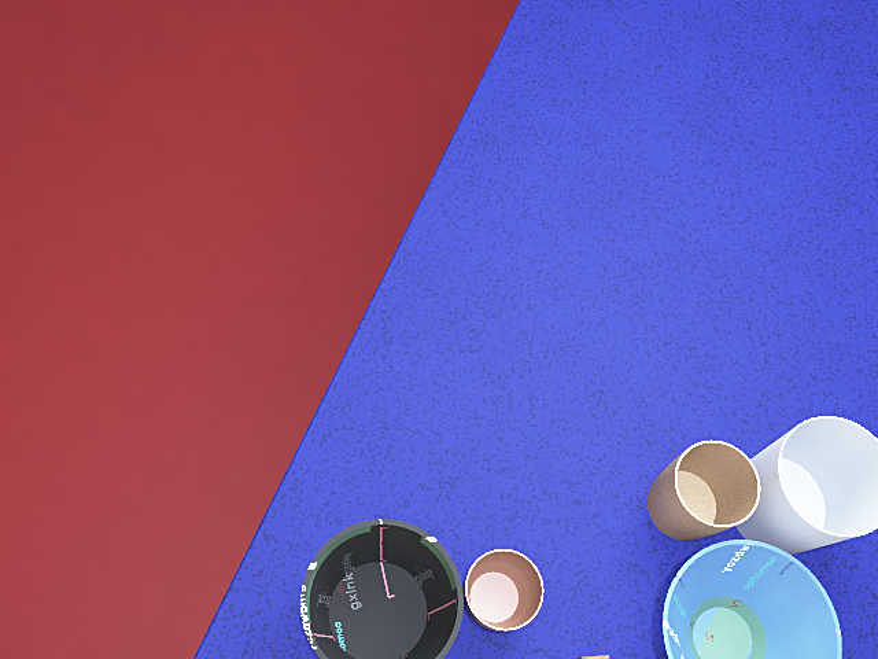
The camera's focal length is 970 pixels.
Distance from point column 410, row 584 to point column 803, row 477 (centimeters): 33.1
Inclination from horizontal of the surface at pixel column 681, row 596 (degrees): 57
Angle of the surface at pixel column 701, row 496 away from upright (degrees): 90
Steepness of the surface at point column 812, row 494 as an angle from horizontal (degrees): 1
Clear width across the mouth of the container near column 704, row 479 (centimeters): 6.0
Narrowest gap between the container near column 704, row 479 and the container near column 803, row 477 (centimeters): 0.4
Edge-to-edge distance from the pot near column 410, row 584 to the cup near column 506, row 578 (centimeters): 0.9
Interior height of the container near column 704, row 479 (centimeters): 7.5
